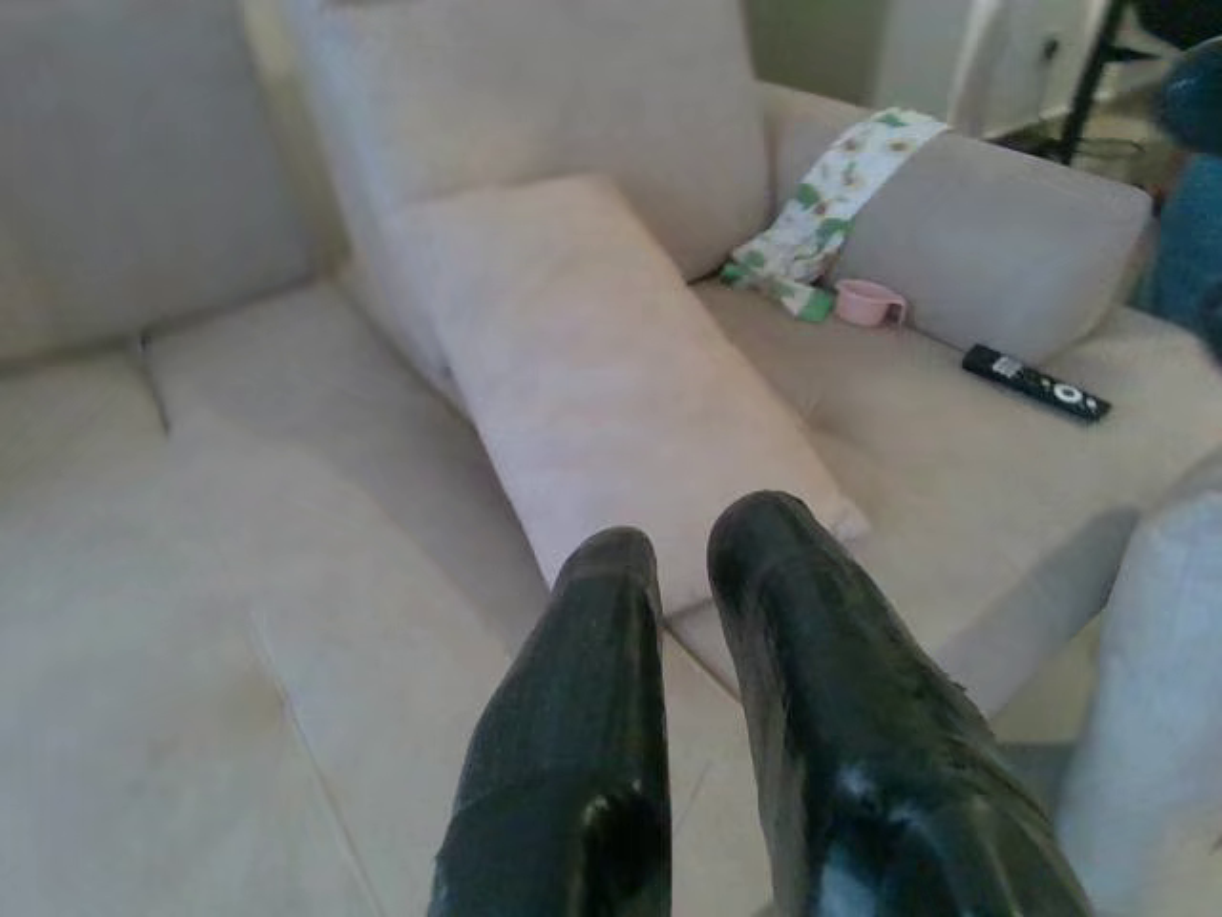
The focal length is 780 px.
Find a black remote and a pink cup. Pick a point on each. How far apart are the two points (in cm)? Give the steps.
Black remote: pixel (1037, 383), depth ≈ 89.9 cm
Pink cup: pixel (871, 298), depth ≈ 100.4 cm
Offset across the image ≈ 20.1 cm
Depth offset = 100.4 − 89.9 = 10.5 cm
Total distance = √(offset across the image² + depth offset²) = √(20.1² + 10.5²) = 22.7 cm
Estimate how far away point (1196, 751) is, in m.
0.682
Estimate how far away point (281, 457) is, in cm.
84.4
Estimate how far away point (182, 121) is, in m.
1.011
